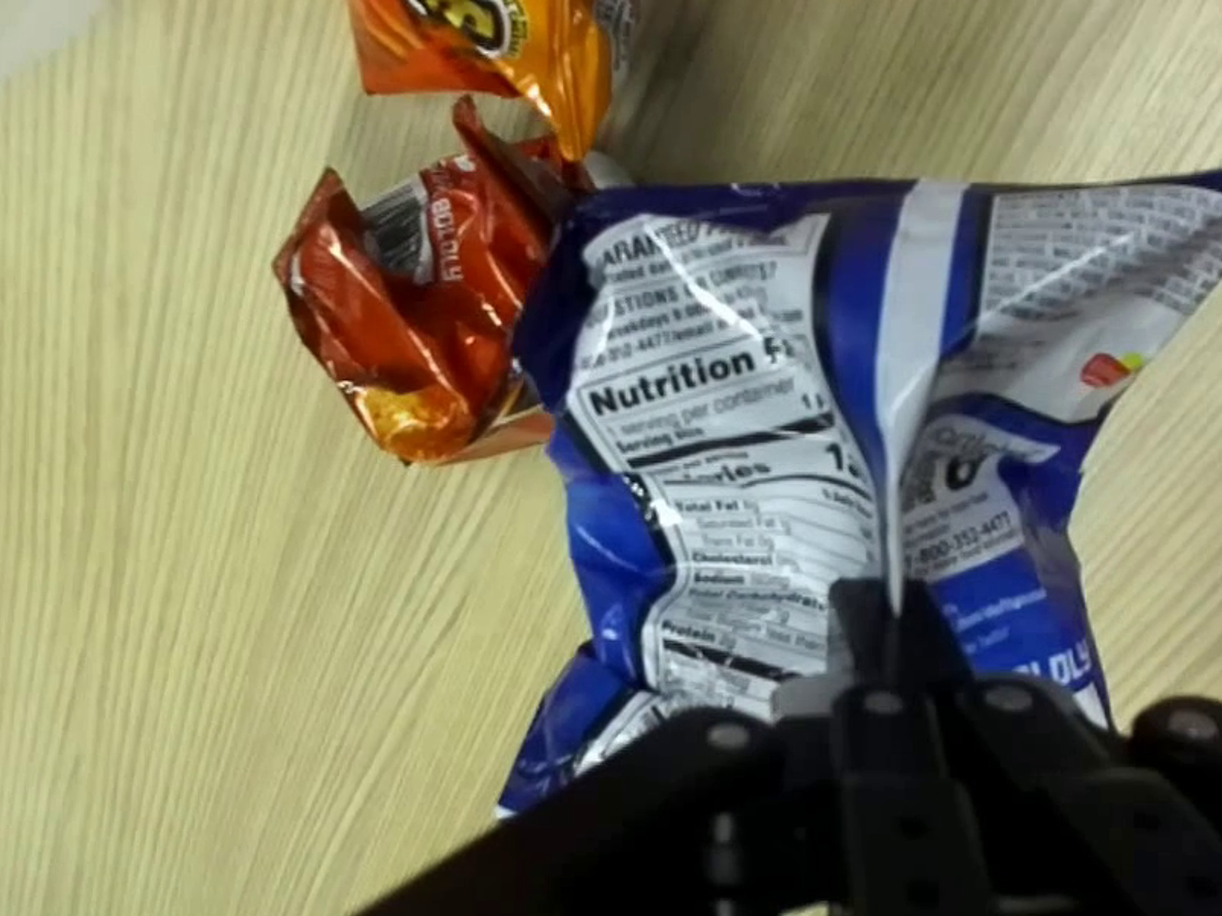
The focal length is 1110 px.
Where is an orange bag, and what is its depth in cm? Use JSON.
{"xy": [404, 271], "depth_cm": 29.6}
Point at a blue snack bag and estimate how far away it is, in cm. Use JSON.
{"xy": [830, 359], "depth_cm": 15.1}
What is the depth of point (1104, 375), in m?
0.161
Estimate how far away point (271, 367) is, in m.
0.381
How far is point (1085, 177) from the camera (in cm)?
28.4
